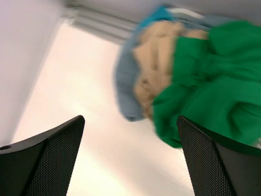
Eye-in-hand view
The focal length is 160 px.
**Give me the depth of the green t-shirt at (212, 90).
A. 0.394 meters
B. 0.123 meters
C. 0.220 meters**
C

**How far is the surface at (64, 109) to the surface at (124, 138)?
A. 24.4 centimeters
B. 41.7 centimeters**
A

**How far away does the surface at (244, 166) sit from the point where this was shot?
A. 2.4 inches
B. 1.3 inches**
A

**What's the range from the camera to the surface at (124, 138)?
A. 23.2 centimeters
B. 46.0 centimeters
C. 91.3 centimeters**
B

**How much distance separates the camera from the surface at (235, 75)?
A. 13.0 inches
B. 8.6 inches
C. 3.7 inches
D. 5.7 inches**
B

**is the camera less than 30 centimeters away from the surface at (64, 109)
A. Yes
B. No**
B

